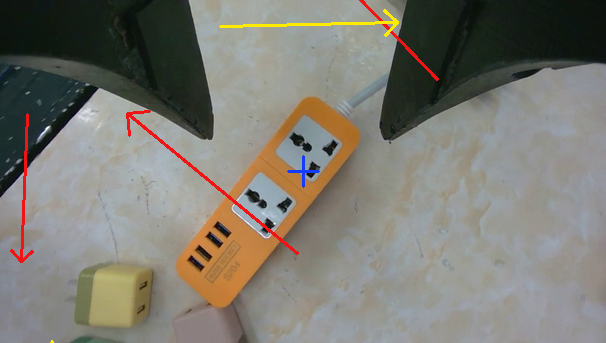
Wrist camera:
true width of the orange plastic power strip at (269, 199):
5 cm
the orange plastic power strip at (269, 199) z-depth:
21 cm
